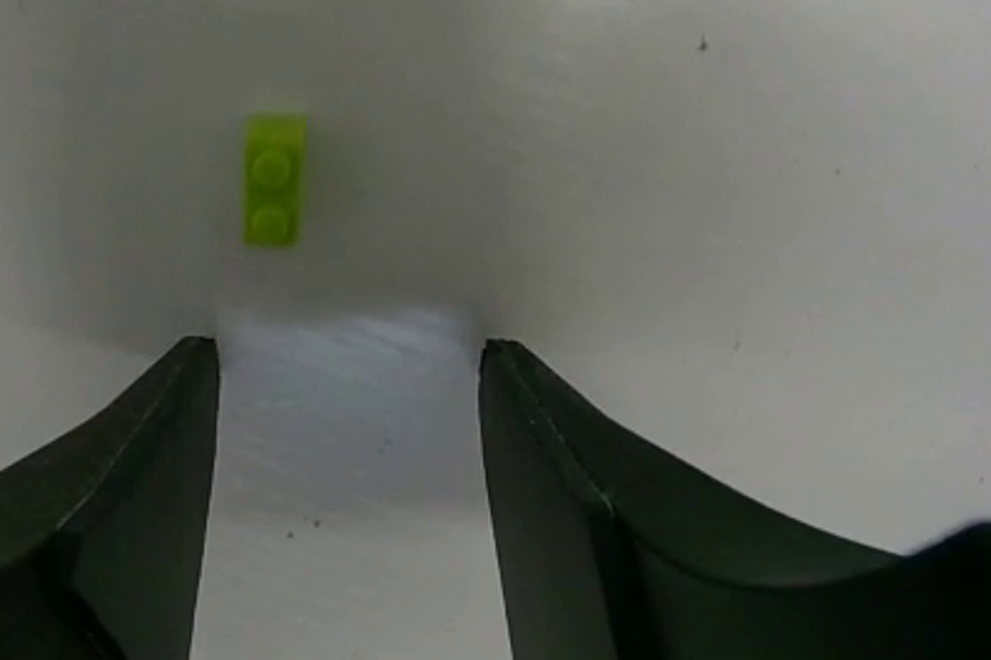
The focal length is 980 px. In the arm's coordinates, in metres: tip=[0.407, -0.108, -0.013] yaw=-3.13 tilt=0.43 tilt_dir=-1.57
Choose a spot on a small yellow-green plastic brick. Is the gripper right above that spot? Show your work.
Small yellow-green plastic brick: pixel (277, 135)
Going straight down, the gripper lands at: (346, 352)
Gap right in the picture: about -0.009 m
Gap up in the picture: about 0.036 m
Picture right, in the arm's axes = (cos(yaw), sin(yaw)) = (cos(-3.13), sin(-3.13)) = (-1.000, -0.012)
Picture up, in the arm's axes = (-sin(yaw), cos(yaw)) = (0.012, -1.000)
Move = gap right * picture right + gap up * picture up = -0.009 * (-1.000, -0.012) + 0.036 * (0.012, -1.000) = (0.009, -0.036) m
New position = tip + move = (0.407, -0.108) + (0.009, -0.036) = (0.416, -0.144) m
Length of the move = sqrt(0.009^2 + (-0.036)^2) = 0.037 m
Lined up (within 0.02 m)? 0.037 >= 0.02, so no
